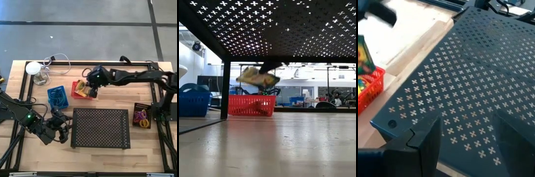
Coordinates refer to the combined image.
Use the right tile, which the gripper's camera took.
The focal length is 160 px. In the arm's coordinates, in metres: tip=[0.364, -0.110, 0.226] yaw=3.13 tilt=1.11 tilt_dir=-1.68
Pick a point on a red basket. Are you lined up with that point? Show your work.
Red basket: at (368, 92)
Spot straight below the gripper: (449, 155)
Error right in the picture ≈ -0.150 m
Error up in the picture ≈ 0.152 m
Picture right, in the arm's axes = (cos(yaw), sin(yaw)) = (cos(3.13), sin(3.13)) = (-1.000, 0.012)
Picture up, in the arm's axes = (-sin(yaw), cos(yaw)) = (-0.012, -1.000)
Move = error right × picture right + error up × picture up = -0.150 × (-1.000, 0.012) + 0.152 × (-0.012, -1.000) = (0.148, -0.154) m
Target = tip + move = (0.364, -0.110) + (0.148, -0.154) = (0.512, -0.264) m
Length of the move = √(0.148² + (-0.154)²) = 0.214 m
Lined up (within 0.02 m)? 0.214 ≥ 0.02, so no
